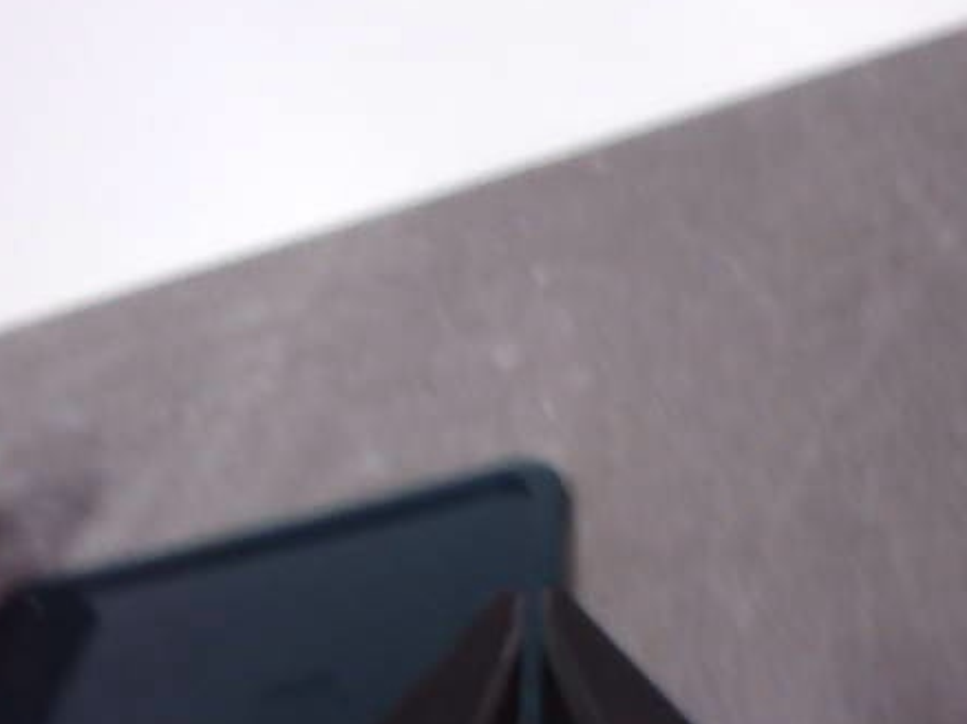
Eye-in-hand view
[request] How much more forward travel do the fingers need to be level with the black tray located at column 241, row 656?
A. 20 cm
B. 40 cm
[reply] A. 20 cm
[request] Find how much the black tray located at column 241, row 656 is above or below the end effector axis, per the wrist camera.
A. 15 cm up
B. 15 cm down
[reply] B. 15 cm down
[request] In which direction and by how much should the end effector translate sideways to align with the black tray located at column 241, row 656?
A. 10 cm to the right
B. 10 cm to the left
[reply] B. 10 cm to the left
